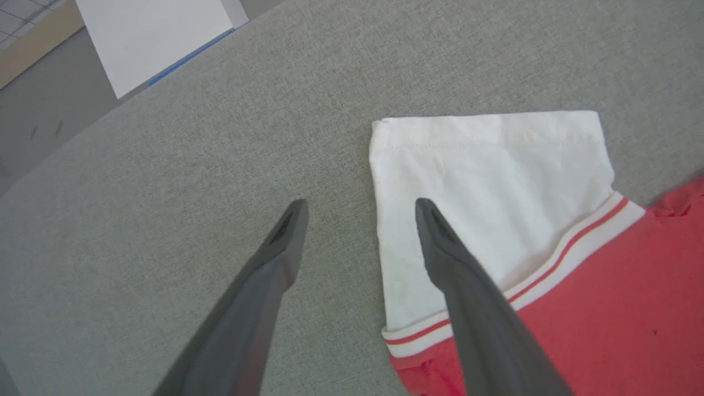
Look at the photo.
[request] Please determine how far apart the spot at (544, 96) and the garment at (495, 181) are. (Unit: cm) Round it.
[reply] 6 centimetres.
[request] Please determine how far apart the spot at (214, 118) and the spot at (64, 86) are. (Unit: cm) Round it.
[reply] 72 centimetres.
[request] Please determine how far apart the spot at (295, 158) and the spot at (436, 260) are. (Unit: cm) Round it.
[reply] 11 centimetres.
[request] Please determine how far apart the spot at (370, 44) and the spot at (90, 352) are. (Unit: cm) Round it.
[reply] 30 centimetres.
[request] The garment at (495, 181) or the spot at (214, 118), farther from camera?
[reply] The spot at (214, 118).
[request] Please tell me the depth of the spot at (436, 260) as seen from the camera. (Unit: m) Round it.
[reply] 0.08 metres.
